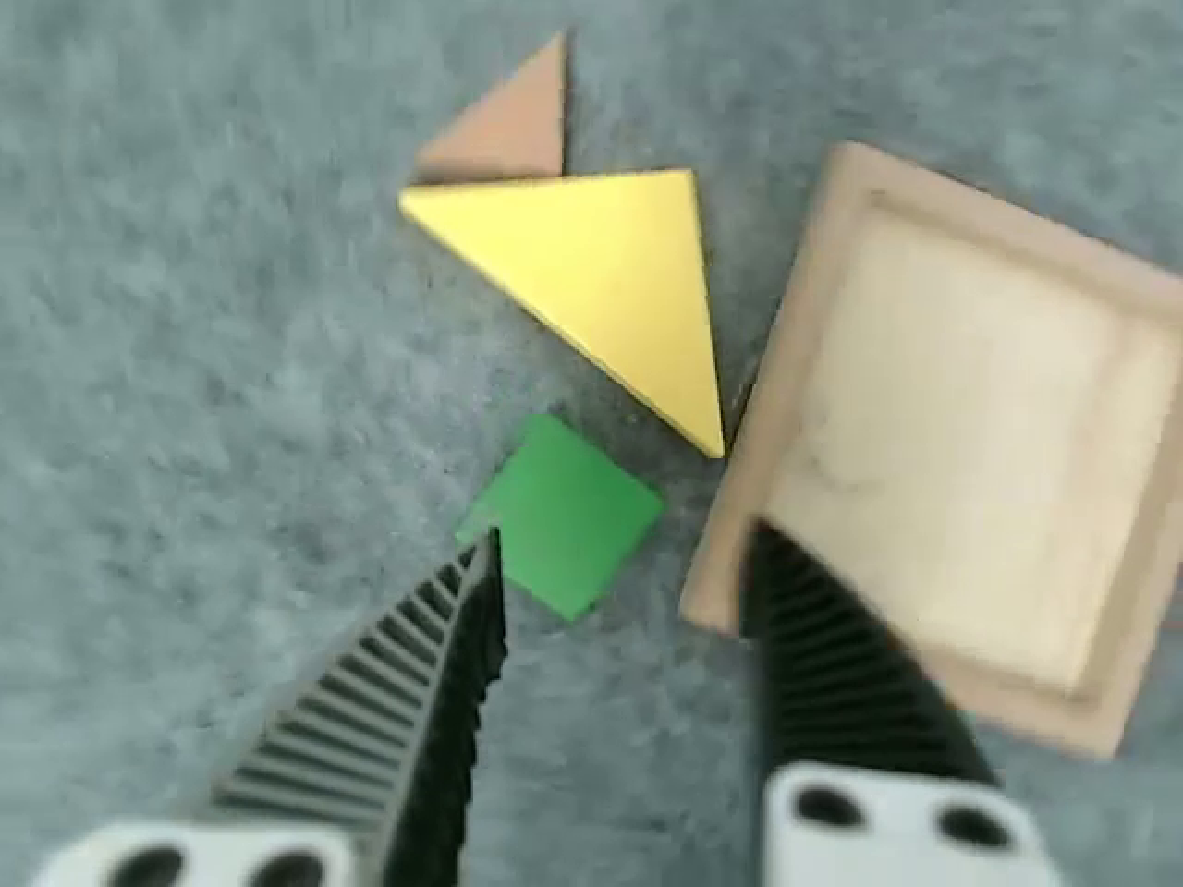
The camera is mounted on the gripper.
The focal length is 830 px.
> With the gripper opened to 5 cm, will the green square fit between the fingers?
Yes.
> i need the depth for the wooden tray
Report lengths in centimeters.
About 19.0 cm.
> How far is the green square seen at (573, 512) located from the wooden tray seen at (963, 429), in centimeters?
About 9.0 cm.
